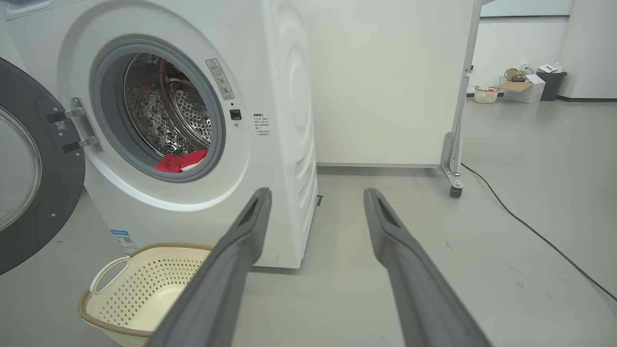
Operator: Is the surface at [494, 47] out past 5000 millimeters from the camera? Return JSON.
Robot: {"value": false}
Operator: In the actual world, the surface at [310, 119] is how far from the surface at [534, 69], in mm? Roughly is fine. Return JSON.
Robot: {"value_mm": 3061}
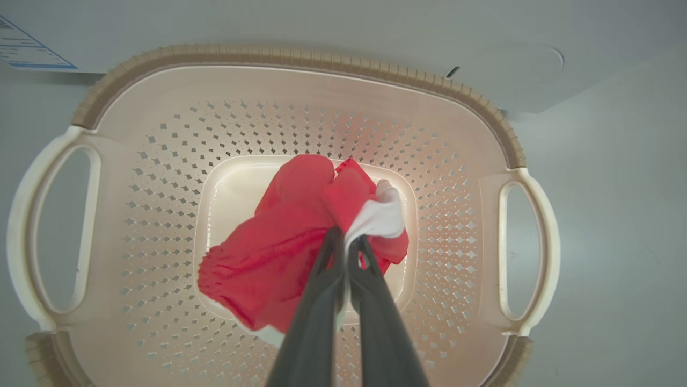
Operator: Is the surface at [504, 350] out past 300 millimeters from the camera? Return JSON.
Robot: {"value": false}
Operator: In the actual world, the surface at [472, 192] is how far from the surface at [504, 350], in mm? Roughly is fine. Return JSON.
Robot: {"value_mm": 109}
